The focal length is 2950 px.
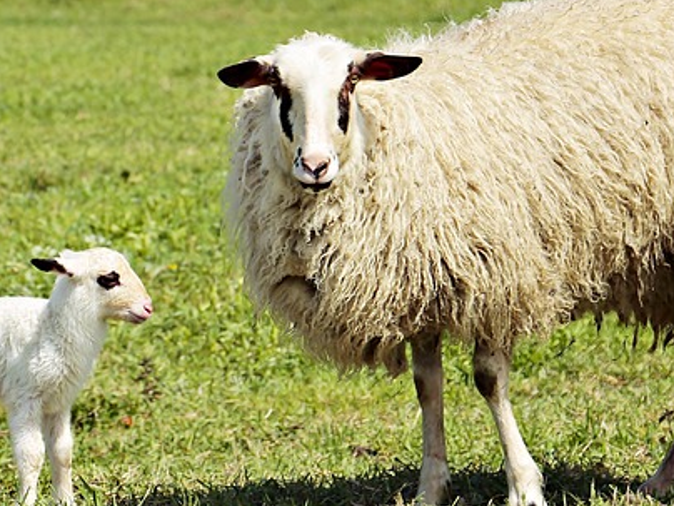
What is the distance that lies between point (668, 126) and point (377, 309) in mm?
1678

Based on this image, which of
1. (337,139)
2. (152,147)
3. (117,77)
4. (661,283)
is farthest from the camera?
(117,77)

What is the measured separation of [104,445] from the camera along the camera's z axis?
549 inches

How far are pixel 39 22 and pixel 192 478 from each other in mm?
34420

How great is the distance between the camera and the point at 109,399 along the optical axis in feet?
48.1

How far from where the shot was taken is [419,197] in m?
11.1

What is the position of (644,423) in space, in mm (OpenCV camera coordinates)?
(1453, 804, 13925)

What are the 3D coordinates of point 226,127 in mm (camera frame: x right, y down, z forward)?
(-1038, -1170, 27597)

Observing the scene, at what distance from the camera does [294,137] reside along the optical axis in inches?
415

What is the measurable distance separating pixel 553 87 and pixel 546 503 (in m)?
1.72

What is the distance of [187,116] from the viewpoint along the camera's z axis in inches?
1130

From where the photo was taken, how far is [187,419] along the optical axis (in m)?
14.4

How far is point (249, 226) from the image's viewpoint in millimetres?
11399

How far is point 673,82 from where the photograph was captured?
39.5 feet

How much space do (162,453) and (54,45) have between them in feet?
79.3

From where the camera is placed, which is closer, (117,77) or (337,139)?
(337,139)

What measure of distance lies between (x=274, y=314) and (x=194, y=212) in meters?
8.47

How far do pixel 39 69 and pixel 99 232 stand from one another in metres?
14.7

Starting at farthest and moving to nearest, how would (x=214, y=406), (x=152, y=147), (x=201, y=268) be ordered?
(x=152, y=147) → (x=201, y=268) → (x=214, y=406)

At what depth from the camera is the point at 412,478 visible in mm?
12264

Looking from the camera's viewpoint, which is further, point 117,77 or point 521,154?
point 117,77

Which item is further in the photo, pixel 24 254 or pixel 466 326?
pixel 24 254

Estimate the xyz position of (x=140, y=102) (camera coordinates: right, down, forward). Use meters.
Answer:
(-1.99, -1.53, 30.01)
